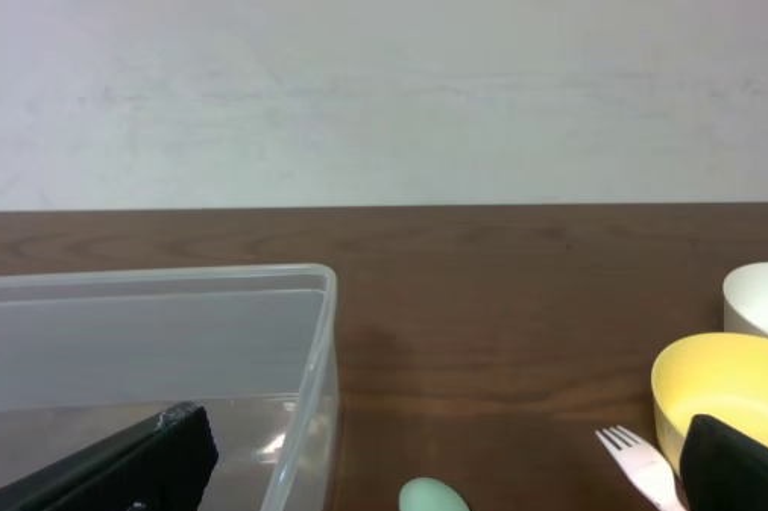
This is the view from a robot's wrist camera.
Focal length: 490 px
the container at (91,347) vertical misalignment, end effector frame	down: 4.2in
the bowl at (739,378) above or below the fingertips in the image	above
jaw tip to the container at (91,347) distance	12.6in
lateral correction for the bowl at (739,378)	right
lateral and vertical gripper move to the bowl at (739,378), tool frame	right: 7.6in, then down: 4.9in
